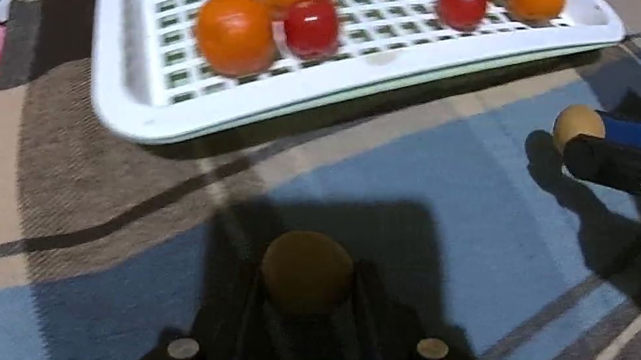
need distance the small brown round fruit near (308, 264) to the white slatted tray near (114, 10)
Report lengths in cm. No need to be exact. -> Approx. 16 centimetres
Tell me if the small brown round fruit is wider than 6 centimetres. -> Nope
Work out how far the small brown round fruit is from the camera's viewpoint. Report lengths in cm. No need to be exact. -> Approx. 11 centimetres
